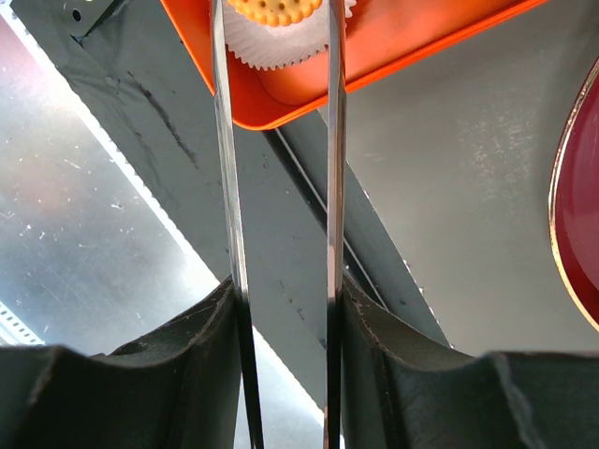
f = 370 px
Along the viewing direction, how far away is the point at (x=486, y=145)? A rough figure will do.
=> 8 in, roughly.
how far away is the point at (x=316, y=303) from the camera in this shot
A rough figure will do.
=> 12 in from the camera.
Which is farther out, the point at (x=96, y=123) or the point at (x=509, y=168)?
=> The point at (x=96, y=123) is the farther one.
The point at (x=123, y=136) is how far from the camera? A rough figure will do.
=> It's 11 in away.
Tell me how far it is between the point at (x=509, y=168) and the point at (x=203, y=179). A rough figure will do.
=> Looks like 8 in.
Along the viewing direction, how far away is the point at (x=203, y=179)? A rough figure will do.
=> Somewhere near 11 in.
